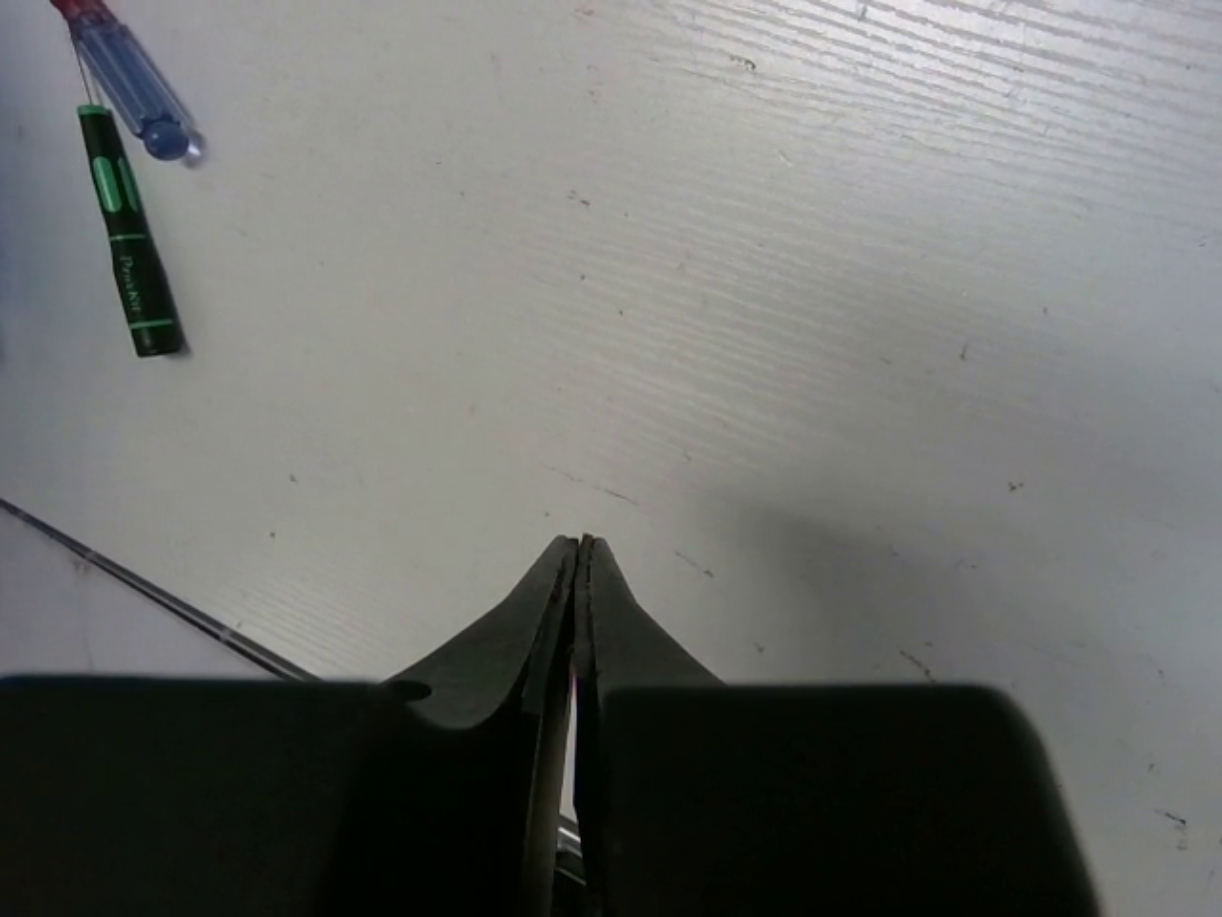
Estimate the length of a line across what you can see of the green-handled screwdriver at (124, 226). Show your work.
Actual size ~ 9.8 cm
Edges: (88, 104), (162, 353)
Size in pixels = sqrt((162 - 88)**2 + (353 - 104)**2) = 260 px
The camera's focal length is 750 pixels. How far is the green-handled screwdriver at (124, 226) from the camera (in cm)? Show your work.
Depth = focal length * actual size / size in pixels = 750 * 9.8 / 260 = 28.3 cm
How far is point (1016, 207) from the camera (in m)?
0.19
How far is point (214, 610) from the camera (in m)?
0.37
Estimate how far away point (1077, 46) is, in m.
0.18
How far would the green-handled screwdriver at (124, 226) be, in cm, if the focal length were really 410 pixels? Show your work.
Depth = focal length * actual size / size in pixels = 410 * 9.8 / 260 = 15.5 cm
